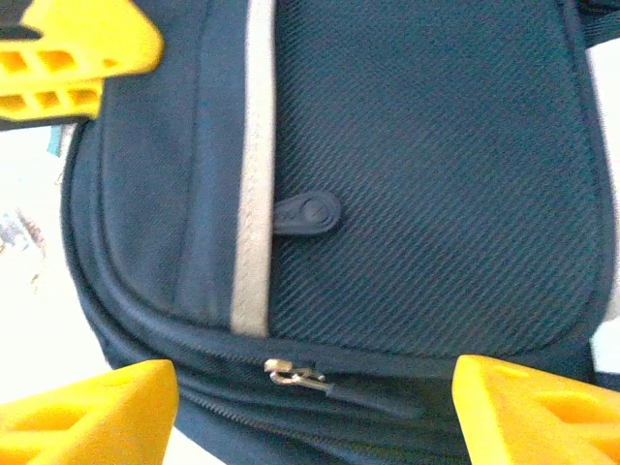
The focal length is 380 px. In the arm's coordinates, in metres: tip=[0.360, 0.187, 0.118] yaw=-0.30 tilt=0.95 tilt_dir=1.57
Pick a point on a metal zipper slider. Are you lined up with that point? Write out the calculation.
Metal zipper slider: pixel (315, 382)
Where the gripper would land, going straight down: (345, 382)
Error right in the picture: about -0.009 m
Error up in the picture: about 0.001 m
Picture right, in the arm's axes = (cos(yaw), sin(yaw)) = (cos(-0.30), sin(-0.30)) = (0.955, -0.296)
Picture up, in the arm's axes = (-sin(yaw), cos(yaw)) = (0.296, 0.955)
Move = error right * picture right + error up * picture up = -0.009 * (0.955, -0.296) + 0.001 * (0.296, 0.955) = (-0.008, 0.004) m
Goal = tip + move = (0.360, 0.187) + (-0.008, 0.004) = (0.352, 0.191) m
Distance to move = sqrt((-0.008)^2 + 0.004^2) = 0.009 m
Lined up (within 0.02 m)? 0.009 < 0.02, so yes
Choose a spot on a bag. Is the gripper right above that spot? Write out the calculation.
Bag: pixel (352, 194)
Where the gripper would land, going straight down: (345, 382)
Error right in the picture: about 0.010 m
Error up in the picture: about 0.056 m
Picture right, in the arm's axes = (cos(yaw), sin(yaw)) = (cos(-0.30), sin(-0.30)) = (0.955, -0.296)
Picture up, in the arm's axes = (-sin(yaw), cos(yaw)) = (0.296, 0.955)
Move = error right * picture right + error up * picture up = 0.010 * (0.955, -0.296) + 0.056 * (0.296, 0.955) = (0.026, 0.051) m
Goal = tip + move = (0.360, 0.187) + (0.026, 0.051) = (0.386, 0.238) m
Distance to move = sqrt(0.026^2 + 0.051^2) = 0.057 m
Lined up (within 0.02 m)? 0.057 >= 0.02, so no
